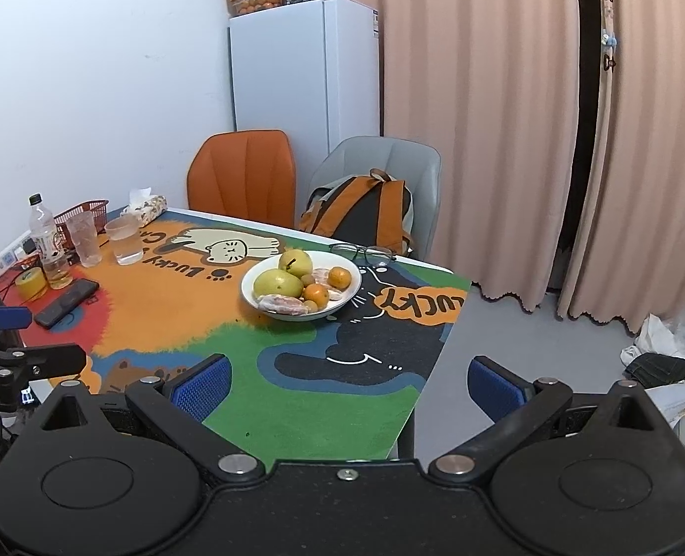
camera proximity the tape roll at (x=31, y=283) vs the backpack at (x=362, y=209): the tape roll
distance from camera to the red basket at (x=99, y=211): 0.963m
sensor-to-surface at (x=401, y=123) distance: 1.677m
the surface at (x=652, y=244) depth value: 1.278m
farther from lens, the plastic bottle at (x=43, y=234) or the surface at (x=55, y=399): the plastic bottle at (x=43, y=234)
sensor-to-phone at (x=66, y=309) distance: 0.598m
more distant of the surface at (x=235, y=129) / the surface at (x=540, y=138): the surface at (x=235, y=129)
